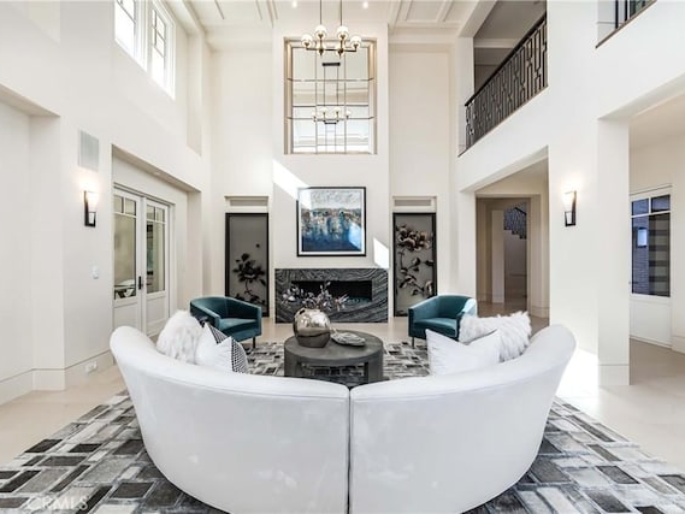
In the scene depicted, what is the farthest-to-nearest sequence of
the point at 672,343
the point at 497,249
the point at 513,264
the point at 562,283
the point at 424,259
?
1. the point at 513,264
2. the point at 497,249
3. the point at 424,259
4. the point at 672,343
5. the point at 562,283

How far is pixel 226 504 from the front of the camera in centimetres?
166

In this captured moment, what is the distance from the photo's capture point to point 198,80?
6.68 metres

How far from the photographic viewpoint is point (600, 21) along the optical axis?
359cm

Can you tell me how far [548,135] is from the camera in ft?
14.2

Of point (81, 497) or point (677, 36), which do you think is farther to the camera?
point (677, 36)

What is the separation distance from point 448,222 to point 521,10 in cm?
400

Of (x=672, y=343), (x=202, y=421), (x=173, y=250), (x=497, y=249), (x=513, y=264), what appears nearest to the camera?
(x=202, y=421)

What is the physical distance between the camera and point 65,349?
3434 millimetres

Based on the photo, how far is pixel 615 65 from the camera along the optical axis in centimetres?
332

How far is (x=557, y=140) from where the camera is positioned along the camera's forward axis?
4156mm

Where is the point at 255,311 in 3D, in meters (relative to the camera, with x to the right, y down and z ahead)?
(-1.21, 0.75, 4.91)

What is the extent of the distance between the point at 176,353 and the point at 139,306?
3.83m

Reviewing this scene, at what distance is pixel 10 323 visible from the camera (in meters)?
3.16

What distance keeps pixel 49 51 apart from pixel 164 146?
2150mm

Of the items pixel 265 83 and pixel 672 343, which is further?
pixel 265 83

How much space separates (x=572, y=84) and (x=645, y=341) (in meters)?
3.94

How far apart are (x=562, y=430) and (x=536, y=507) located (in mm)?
1058

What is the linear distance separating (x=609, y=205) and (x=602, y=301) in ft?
3.10

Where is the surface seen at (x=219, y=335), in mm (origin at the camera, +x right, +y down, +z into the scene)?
(-861, 547, 2462)

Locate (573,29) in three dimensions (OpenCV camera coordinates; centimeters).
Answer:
(245, -242, 389)

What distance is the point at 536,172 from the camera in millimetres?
6691

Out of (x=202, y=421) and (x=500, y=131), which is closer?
(x=202, y=421)
